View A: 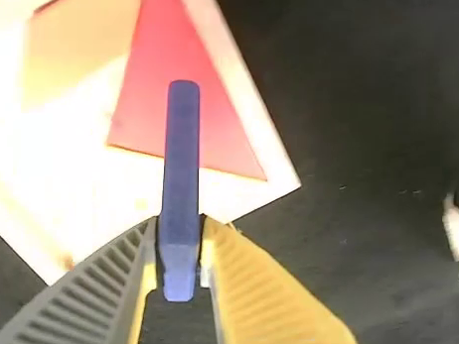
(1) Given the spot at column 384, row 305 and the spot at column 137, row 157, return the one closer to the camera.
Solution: The spot at column 137, row 157 sits closer.
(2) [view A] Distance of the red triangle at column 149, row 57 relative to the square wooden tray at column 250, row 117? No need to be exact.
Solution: Straight line: 5 cm.
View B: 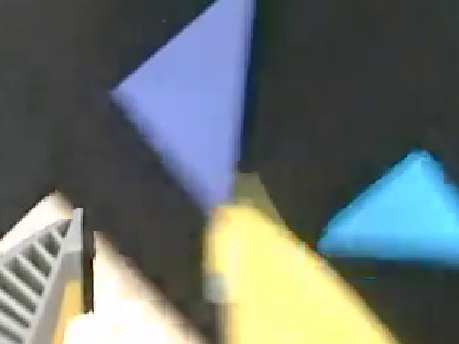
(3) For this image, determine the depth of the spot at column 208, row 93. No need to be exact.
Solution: That's 18 cm.
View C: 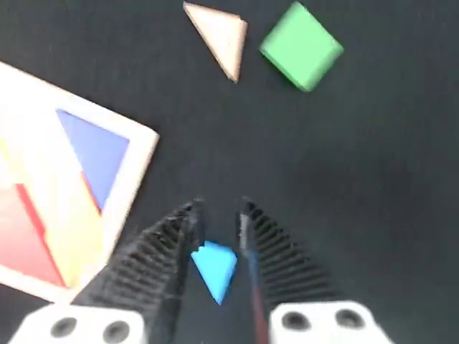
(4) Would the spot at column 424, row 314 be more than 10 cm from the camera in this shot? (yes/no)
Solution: Yes
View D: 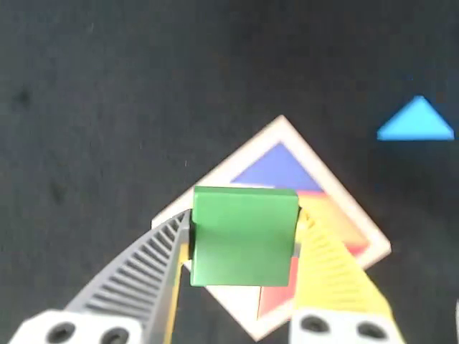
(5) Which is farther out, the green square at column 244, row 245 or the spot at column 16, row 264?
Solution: That's the spot at column 16, row 264.
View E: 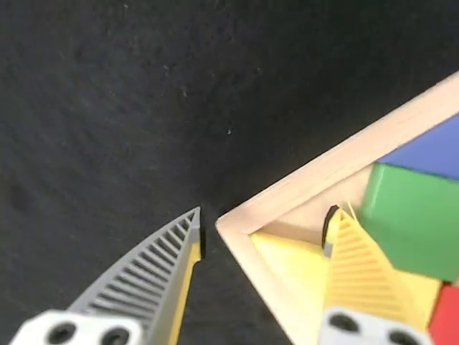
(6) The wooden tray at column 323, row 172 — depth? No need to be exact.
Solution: Close to 13 cm.
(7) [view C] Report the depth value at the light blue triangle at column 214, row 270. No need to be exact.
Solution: Roughly 21 cm.
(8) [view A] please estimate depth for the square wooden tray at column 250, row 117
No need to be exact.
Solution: Around 18 cm.
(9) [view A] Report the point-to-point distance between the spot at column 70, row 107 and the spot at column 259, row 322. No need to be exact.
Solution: Roughly 12 cm.
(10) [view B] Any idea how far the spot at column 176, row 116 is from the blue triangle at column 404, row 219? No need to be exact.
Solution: Close to 7 cm.
